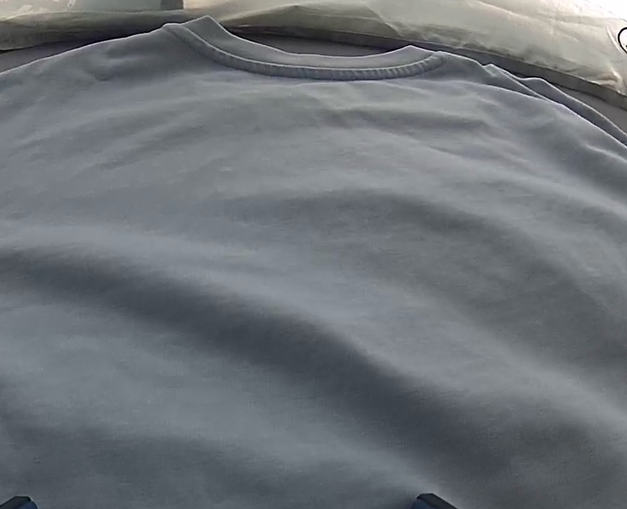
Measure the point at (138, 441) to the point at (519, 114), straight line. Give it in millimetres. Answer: 288 mm
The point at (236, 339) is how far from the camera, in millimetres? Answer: 175 mm
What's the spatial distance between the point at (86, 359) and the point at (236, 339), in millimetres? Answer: 48 mm
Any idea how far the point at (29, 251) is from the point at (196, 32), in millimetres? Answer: 184 mm
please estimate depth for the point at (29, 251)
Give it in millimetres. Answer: 190 mm
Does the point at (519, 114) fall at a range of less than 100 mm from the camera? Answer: nope
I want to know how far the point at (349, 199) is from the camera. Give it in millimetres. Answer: 233 mm
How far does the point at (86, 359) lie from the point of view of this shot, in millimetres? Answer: 162 mm
